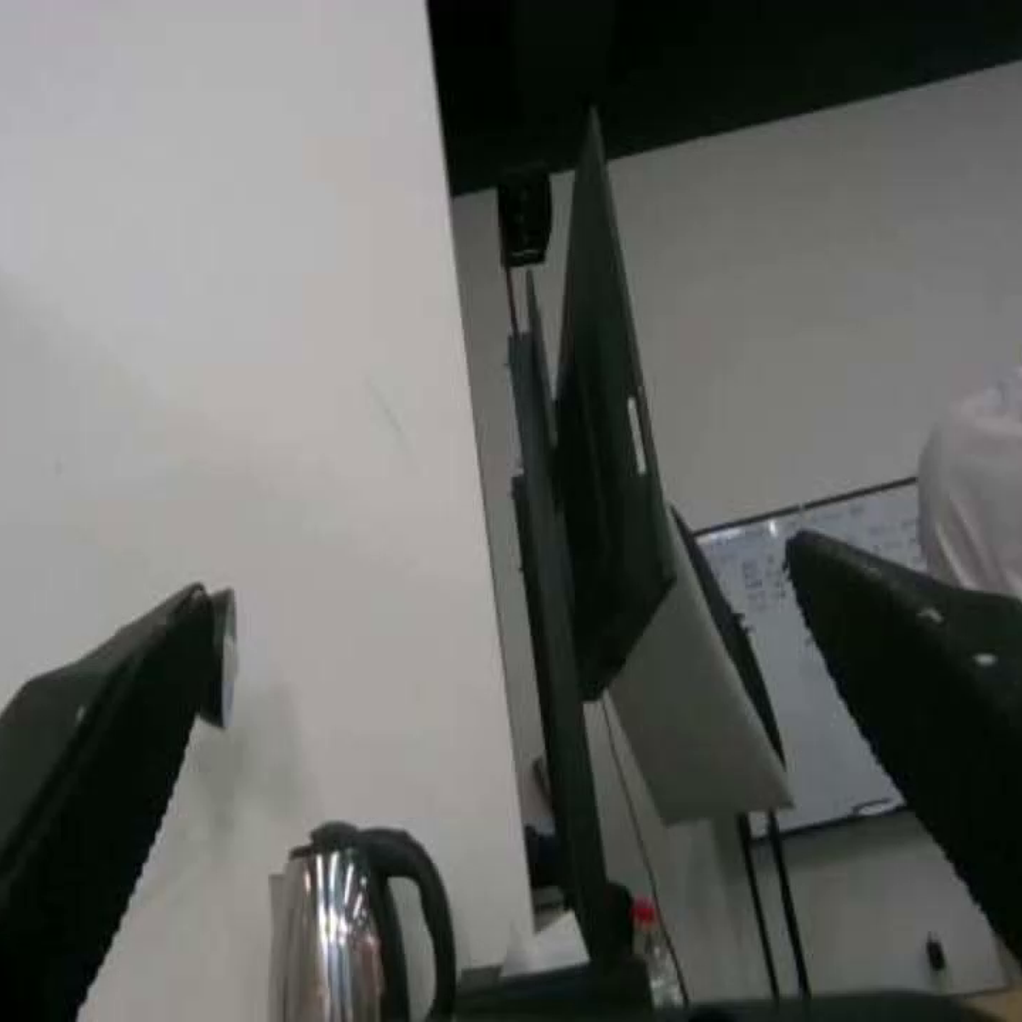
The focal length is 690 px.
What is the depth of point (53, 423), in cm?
99.4
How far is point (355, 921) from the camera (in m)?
0.737
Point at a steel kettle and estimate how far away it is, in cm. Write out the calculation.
Pixel: (337, 931)
Edge pixels: (274, 922), (450, 922)
Span in the image = 450 - 274 = 176 px
Physical span ≈ 18.9 cm
Distance from the camera = focal length · physical span / span in the image = 690 · 18.9 / 176 = 74.1 cm
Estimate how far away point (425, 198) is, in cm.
102.7
